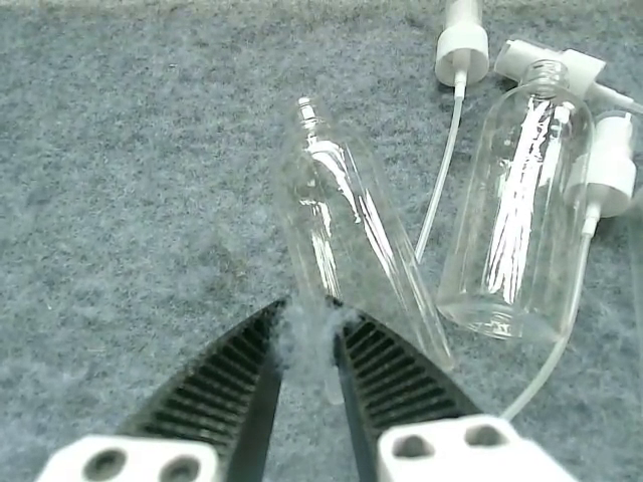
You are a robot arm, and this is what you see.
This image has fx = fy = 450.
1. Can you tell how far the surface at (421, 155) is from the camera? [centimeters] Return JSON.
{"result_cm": 19.9}
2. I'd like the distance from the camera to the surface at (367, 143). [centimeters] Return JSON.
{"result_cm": 20.2}
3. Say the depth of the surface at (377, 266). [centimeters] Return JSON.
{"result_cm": 17.4}
